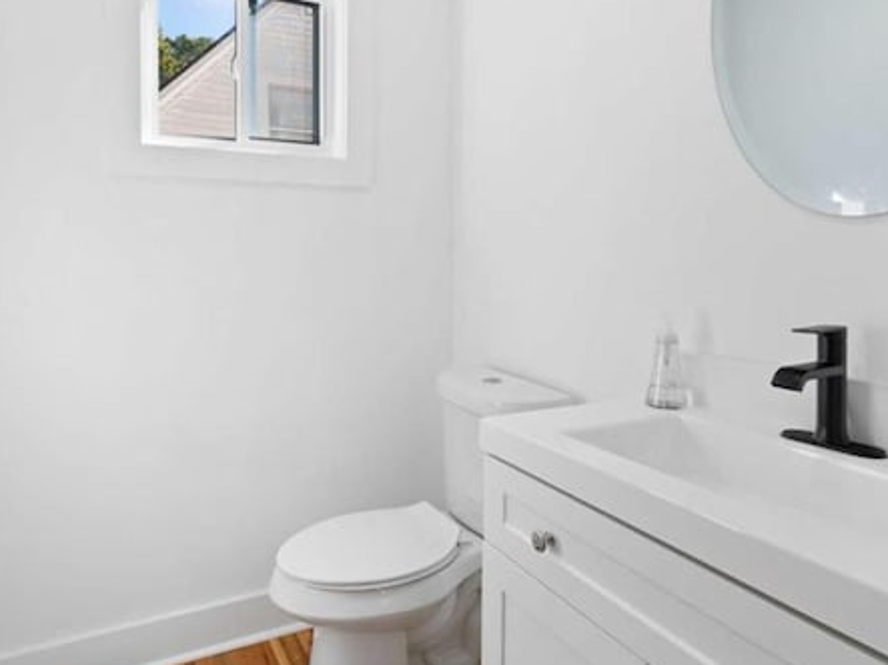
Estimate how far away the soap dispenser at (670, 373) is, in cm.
121.4
